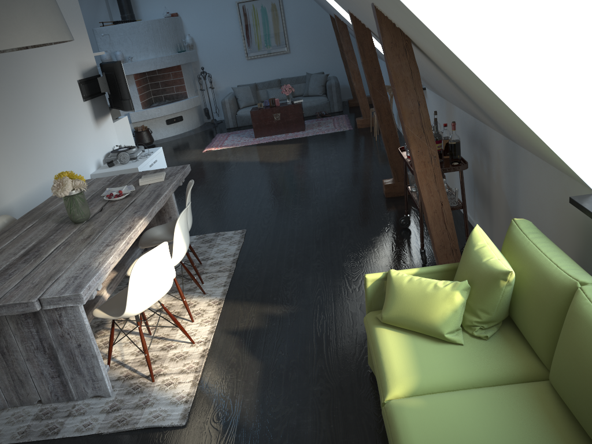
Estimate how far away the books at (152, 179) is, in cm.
437.9
